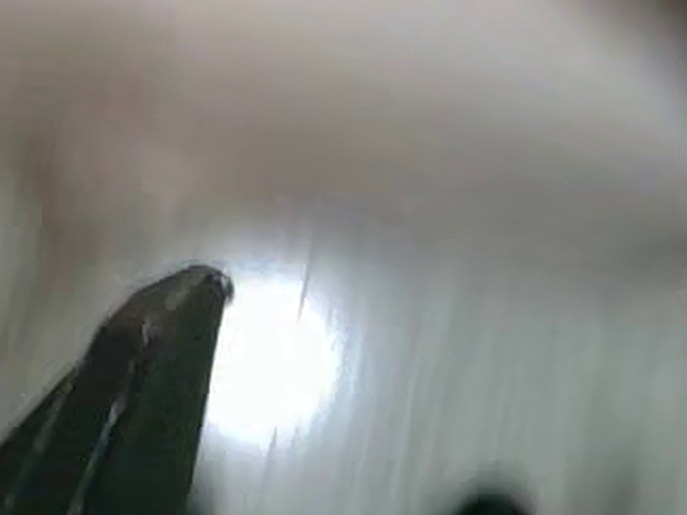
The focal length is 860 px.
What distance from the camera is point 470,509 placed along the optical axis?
68.2 centimetres

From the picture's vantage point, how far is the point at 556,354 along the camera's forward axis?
70.5cm

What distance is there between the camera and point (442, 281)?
0.69 m

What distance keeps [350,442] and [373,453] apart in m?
0.02

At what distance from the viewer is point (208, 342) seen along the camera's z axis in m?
0.12

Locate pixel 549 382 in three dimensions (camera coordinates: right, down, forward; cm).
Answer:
(17.1, 10.2, 70.5)

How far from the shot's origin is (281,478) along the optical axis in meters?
0.67

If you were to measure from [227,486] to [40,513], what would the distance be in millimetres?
610

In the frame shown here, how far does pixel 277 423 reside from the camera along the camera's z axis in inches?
26.35

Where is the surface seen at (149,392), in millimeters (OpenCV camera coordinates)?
(-19, 13, 88)

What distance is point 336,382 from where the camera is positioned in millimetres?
677

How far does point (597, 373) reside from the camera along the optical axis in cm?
70.8

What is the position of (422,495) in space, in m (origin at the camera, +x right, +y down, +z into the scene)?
(0.063, 0.185, 0.685)

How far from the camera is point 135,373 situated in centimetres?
8.6
